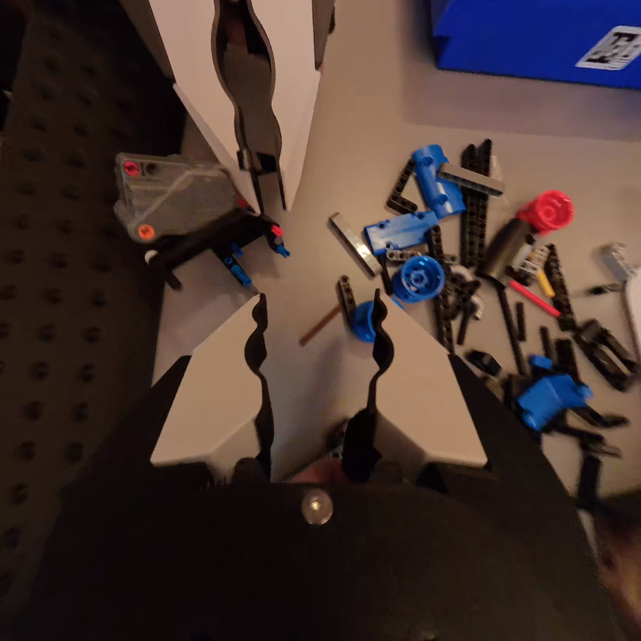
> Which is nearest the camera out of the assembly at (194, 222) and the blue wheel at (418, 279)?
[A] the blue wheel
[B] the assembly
B
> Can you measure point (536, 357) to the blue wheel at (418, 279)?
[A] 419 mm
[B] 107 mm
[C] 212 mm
B
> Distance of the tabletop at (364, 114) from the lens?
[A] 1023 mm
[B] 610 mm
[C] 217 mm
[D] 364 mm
C
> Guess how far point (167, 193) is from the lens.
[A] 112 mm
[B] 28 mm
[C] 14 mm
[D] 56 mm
A
